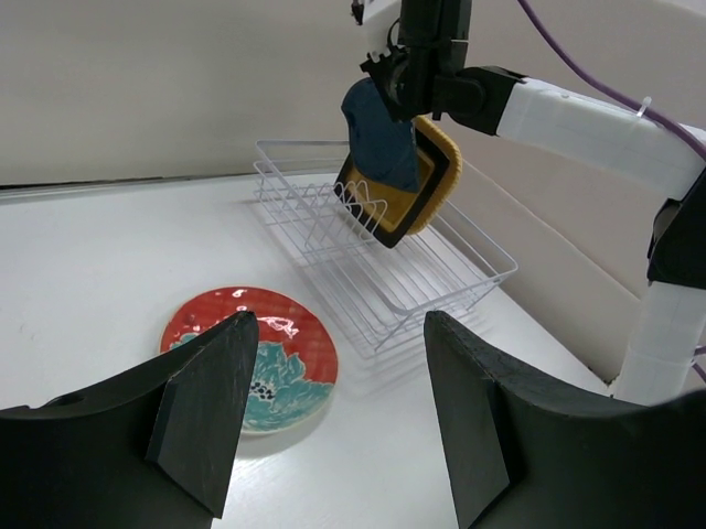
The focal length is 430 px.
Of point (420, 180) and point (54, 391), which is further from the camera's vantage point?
point (420, 180)

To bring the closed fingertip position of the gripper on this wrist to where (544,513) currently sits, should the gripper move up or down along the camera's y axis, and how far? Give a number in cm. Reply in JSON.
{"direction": "down", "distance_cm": 1.9}

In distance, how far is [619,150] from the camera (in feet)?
1.30

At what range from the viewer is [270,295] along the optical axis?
1.949 ft

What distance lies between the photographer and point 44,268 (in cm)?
52.2

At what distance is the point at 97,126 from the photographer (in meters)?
0.62

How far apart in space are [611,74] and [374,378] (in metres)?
0.61

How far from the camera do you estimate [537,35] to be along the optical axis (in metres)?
0.75

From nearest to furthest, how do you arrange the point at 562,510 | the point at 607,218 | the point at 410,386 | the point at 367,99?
the point at 562,510, the point at 410,386, the point at 367,99, the point at 607,218

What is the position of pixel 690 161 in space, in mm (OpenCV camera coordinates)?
(291, -96, 372)

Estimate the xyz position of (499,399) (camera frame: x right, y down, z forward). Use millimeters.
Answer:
(25, 22, 74)

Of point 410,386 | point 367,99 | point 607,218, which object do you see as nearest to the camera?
point 410,386

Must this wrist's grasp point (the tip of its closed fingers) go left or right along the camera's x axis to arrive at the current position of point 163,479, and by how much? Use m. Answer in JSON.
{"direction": "left", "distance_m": 0.030}

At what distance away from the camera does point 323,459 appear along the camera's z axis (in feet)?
1.57

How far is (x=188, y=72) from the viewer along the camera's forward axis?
0.66 meters

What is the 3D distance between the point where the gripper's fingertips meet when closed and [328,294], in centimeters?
52.9

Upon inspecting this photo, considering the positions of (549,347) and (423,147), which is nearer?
(423,147)

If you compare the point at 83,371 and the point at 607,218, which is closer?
the point at 83,371

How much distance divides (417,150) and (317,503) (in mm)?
545

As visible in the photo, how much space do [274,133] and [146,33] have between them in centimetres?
30.0

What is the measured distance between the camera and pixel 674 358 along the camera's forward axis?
0.43m

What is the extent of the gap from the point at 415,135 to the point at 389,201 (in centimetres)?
14.1

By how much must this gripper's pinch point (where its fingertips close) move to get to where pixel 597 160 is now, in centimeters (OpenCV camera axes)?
(23.5, -12.2, 25.8)

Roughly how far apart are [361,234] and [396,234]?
0.09m

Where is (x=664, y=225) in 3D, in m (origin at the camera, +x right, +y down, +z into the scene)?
(0.283, -0.042, 0.391)

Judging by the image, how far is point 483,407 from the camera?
0.08 meters

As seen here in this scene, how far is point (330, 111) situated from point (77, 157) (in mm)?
484
